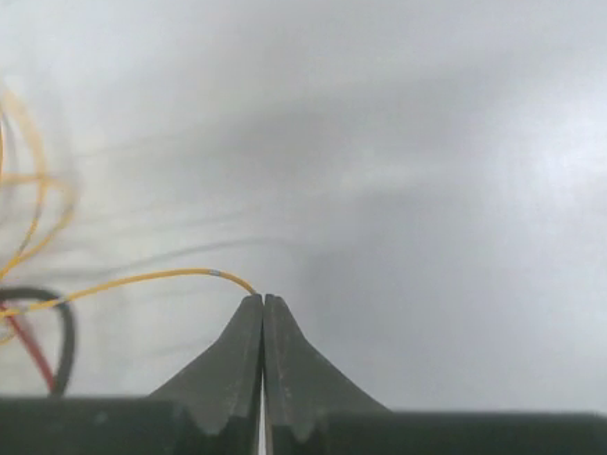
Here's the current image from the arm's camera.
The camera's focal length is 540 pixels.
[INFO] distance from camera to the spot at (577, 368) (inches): 7.5
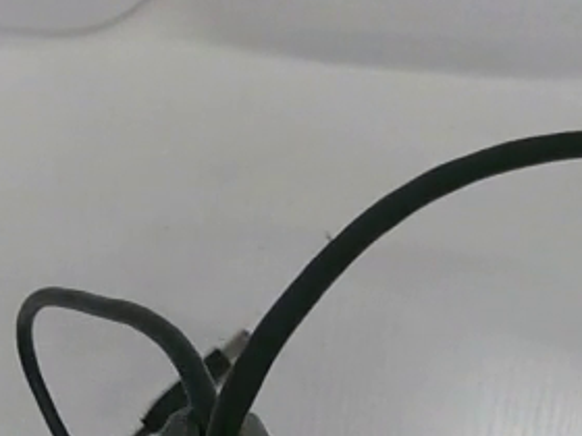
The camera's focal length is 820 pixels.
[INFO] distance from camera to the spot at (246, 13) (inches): 17.3
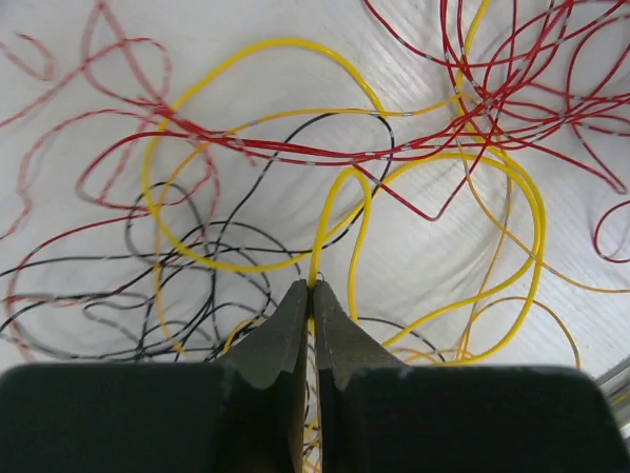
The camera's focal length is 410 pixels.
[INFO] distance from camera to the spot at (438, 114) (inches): 7.8
